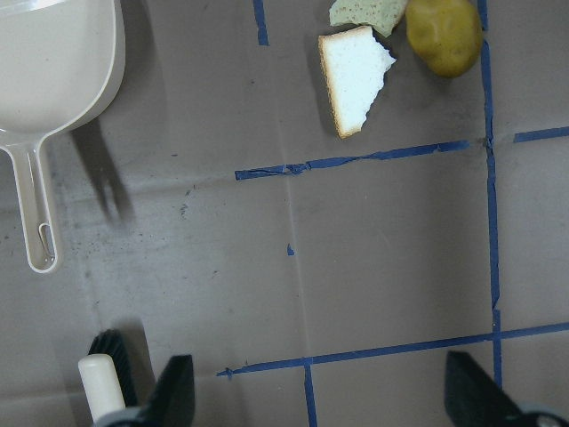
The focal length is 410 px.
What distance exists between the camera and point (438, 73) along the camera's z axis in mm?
423

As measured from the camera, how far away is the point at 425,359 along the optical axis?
0.514m

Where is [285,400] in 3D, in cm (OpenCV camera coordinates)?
(0.0, 23.5, 52.3)

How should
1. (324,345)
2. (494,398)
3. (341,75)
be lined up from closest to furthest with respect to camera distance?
(494,398) → (341,75) → (324,345)

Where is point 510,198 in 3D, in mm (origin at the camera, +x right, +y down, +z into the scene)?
(260, -19, 476)

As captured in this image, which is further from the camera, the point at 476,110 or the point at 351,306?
the point at 351,306

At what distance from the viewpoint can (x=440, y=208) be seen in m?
0.477

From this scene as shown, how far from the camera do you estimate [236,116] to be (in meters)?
0.452

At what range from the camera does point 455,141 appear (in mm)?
461

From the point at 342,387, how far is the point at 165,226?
296 mm

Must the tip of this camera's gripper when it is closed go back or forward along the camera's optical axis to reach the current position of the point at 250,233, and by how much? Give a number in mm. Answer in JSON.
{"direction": "forward", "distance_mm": 318}

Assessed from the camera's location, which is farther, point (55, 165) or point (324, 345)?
point (324, 345)

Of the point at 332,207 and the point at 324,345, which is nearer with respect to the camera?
the point at 332,207

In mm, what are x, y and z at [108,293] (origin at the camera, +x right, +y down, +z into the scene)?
(-208, 92, 486)

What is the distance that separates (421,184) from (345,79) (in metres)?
0.146

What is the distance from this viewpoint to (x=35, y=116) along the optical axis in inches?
17.66

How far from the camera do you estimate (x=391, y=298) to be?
1.633 feet

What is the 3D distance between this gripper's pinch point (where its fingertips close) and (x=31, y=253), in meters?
0.329

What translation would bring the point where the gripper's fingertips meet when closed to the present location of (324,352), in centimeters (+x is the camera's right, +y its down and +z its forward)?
(3.6, 11.2, 35.0)

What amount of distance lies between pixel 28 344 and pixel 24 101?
0.931 feet

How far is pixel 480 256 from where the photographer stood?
1.604 feet

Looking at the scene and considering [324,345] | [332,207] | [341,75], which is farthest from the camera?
[324,345]

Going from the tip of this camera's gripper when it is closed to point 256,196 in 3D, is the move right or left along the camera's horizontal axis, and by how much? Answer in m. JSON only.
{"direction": "left", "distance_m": 0.045}

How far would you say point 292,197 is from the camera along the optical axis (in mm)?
471

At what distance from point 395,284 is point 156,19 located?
1.304 feet

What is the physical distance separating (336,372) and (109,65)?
17.52 inches

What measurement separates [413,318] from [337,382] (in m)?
0.125
